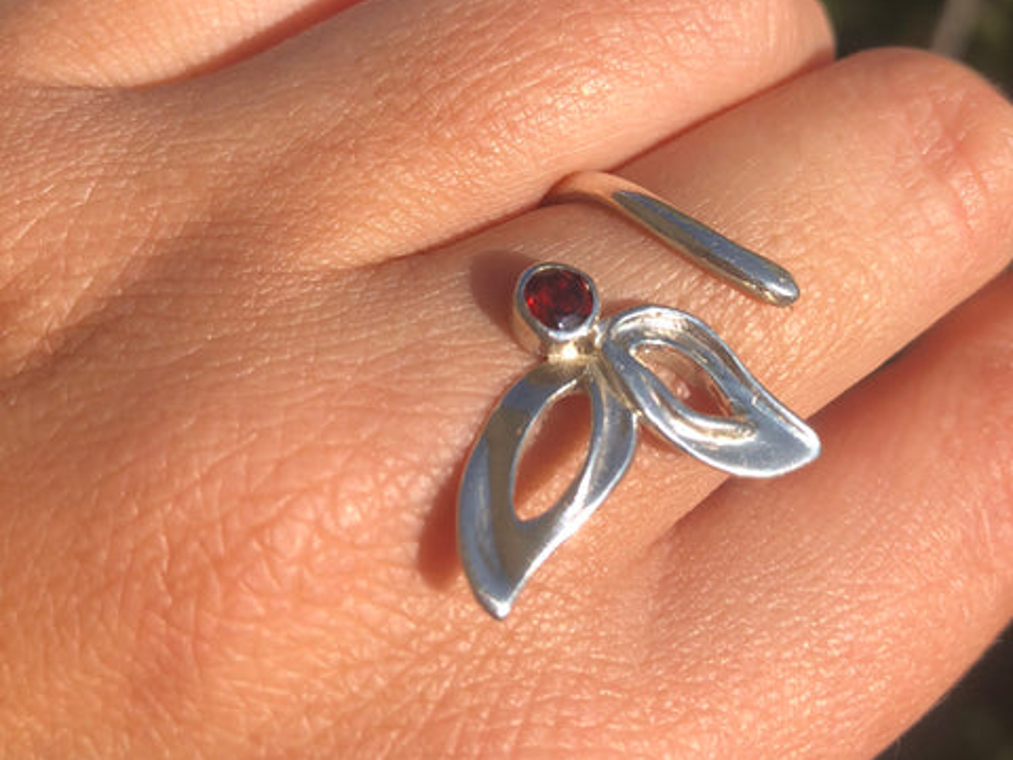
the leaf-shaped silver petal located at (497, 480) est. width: 0.8 cm
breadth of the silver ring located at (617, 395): 2.0 cm
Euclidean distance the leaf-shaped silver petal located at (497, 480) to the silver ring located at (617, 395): 1.0 cm
